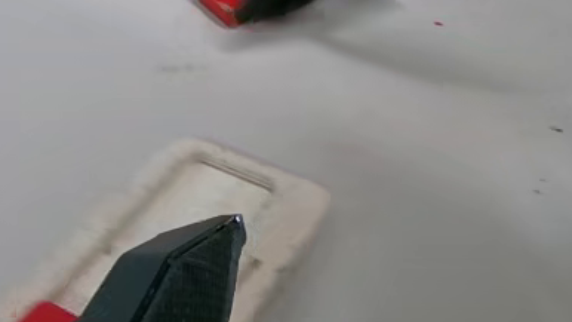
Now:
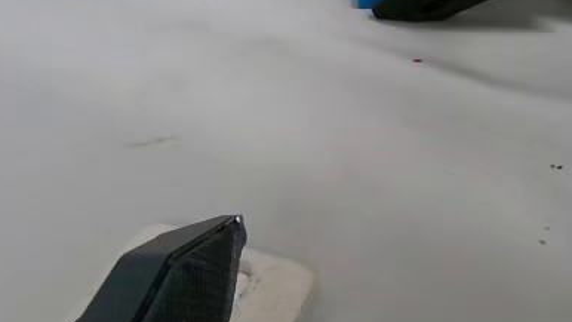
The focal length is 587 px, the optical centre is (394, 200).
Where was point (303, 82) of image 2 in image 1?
[329, 30]
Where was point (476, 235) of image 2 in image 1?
[479, 178]
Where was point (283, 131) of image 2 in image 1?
[309, 71]
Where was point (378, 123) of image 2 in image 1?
[397, 74]
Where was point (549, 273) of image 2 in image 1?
[542, 217]
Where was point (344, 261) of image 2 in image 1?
[358, 188]
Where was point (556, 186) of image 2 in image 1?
[555, 145]
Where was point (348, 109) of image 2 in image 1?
[371, 58]
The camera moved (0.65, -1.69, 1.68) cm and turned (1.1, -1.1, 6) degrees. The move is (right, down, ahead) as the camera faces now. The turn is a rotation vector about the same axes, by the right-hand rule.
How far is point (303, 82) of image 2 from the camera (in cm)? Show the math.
In image 1: (329, 30)
Lens distortion: small
With the camera's turn undone = (329, 30) rotated by (-1.1, 1.1, -6) degrees = (324, 50)
Disparity in y = 50 - 82 = -32 px
Pixels from centre = 50 - 200 = -150 px
Depth = (focal length * move down - pixels from centre * move ahead) / disparity = (587 * (-1.69) - (-150) * 1.68) / (-32) = (-992.03 - (-252)) / (-32) = -740.03 / (-32) = 23.1 cm
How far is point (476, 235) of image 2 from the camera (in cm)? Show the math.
In image 1: (479, 178)
Lens distortion: small
With the camera's turn undone = (479, 178) rotated by (-1.1, 1.1, -6) degrees = (488, 180)
Disparity in y = 180 - 235 = -55 px
Pixels from centre = 180 - 200 = -20 px
Depth = (focal length * move down - pixels from centre * move ahead) / disparity = (587 * (-1.69) - (-20) * 1.68) / (-55) = (-992.03 - (-33.6)) / (-55) = -958.43 / (-55) = 17.4 cm
